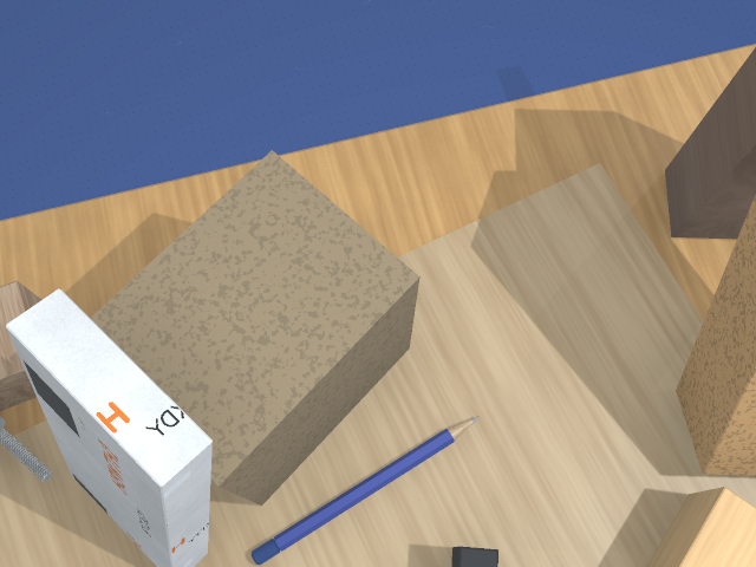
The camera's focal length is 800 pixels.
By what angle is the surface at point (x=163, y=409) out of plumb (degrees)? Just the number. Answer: 74
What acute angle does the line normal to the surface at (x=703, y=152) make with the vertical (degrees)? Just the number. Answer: 90
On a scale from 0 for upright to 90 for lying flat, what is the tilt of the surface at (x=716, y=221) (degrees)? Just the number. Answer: 0
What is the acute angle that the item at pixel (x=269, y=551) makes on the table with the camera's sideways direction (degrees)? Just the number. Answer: 32
